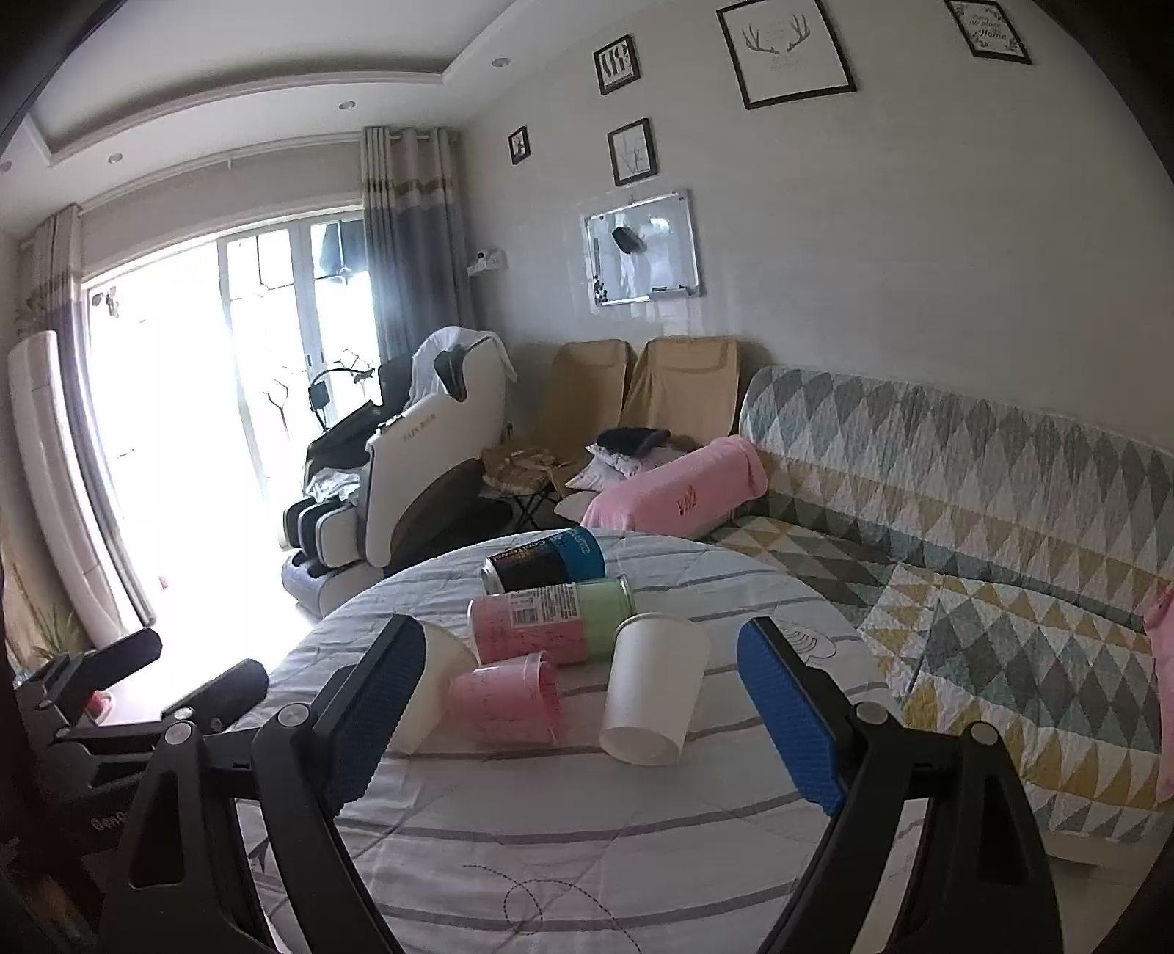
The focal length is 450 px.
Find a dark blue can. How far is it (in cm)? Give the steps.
Location: (564, 558)
Edge pixels: (480, 574), (601, 550)
Span in pixels = sqrt((601 - 480)**2 + (574 - 550)**2) = 123 px
Physical span ~ 11.6 cm
Depth = focal length * physical span / span in pixels = 450 * 11.6 / 123 = 42.4 cm
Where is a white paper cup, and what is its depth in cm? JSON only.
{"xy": [662, 654], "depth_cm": 26.9}
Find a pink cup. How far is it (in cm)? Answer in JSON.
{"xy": [507, 700], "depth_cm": 25.8}
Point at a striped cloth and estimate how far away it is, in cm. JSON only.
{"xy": [564, 849], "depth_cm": 19.8}
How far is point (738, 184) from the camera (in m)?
1.191
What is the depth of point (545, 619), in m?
0.330
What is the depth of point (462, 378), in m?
1.902
